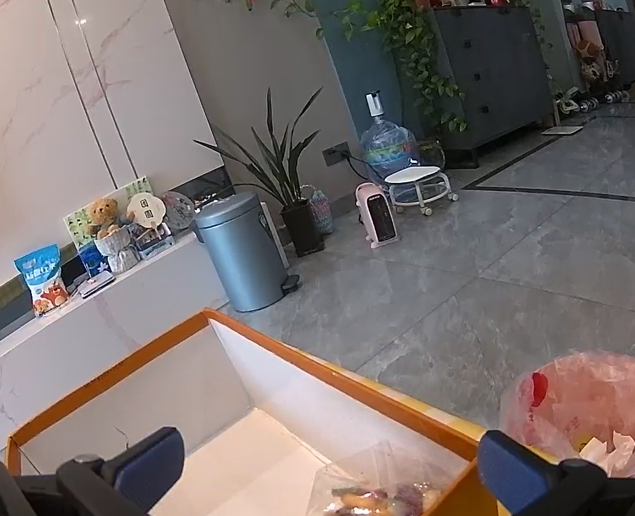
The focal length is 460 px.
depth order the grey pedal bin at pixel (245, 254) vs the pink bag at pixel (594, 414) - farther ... The grey pedal bin.
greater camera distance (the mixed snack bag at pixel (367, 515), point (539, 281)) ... Point (539, 281).
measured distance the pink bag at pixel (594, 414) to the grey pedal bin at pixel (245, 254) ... 1.24 meters.
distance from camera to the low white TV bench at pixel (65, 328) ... 1.42 meters.
